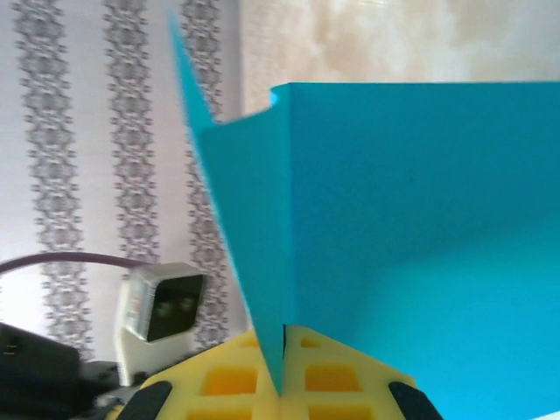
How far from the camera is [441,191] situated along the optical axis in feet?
0.382

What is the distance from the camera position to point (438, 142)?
0.112 meters

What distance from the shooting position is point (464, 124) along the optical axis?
0.112m

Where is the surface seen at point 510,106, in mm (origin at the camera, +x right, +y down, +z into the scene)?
(76, -36, 113)

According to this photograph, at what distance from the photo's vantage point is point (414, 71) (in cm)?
20.2

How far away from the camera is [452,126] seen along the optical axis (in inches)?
4.40

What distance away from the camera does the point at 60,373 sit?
0.225m

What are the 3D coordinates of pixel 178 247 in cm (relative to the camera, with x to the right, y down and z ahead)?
(-20.3, 6.7, 69.1)

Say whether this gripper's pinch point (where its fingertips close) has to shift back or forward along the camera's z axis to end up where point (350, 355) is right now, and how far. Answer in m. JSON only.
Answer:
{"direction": "back", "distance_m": 0.021}

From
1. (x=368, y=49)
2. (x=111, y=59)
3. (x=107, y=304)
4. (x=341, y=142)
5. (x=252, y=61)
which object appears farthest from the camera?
(x=107, y=304)

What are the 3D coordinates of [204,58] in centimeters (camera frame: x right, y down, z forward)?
(-14.6, -29.9, 65.8)

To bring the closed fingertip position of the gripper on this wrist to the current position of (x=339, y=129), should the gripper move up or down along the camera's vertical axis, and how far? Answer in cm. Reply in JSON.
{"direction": "up", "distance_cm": 6.2}

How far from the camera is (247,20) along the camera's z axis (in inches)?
22.83

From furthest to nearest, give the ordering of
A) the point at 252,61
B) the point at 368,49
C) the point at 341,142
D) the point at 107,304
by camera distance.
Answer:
1. the point at 107,304
2. the point at 252,61
3. the point at 368,49
4. the point at 341,142

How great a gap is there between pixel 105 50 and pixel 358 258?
669mm

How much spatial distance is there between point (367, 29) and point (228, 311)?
62.6cm

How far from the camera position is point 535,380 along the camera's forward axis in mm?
130

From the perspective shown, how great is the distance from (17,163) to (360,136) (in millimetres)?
682

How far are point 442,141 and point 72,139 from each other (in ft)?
2.182

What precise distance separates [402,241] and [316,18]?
0.920ft

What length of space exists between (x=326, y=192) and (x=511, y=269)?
7.4 centimetres

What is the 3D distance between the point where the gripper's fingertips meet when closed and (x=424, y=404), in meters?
0.043

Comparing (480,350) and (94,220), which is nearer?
(480,350)

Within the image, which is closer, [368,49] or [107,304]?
[368,49]

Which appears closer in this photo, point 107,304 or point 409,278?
point 409,278

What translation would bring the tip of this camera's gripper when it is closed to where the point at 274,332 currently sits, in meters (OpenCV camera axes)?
(-0.002, -0.013, -0.030)

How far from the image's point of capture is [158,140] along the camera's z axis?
2.148 ft
